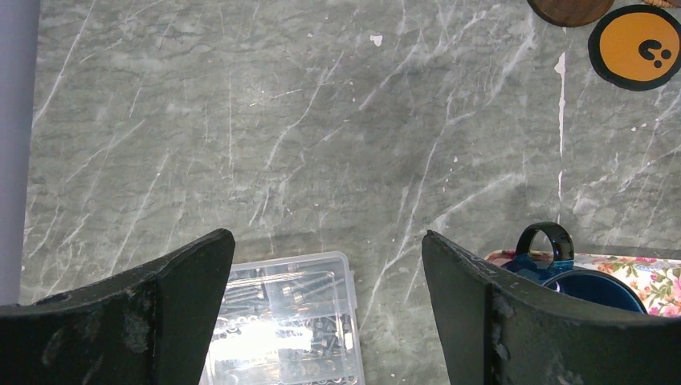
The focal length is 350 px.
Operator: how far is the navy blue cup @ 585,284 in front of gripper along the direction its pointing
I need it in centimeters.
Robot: 2.8
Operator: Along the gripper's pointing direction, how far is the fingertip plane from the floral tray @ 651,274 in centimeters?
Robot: 6.7
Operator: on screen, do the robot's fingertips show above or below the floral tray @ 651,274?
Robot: above
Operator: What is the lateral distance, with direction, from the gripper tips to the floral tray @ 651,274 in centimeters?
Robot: 29.8 to the right
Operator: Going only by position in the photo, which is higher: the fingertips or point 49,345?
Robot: the fingertips
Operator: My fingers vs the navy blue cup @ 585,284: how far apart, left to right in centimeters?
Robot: 18.5 to the right
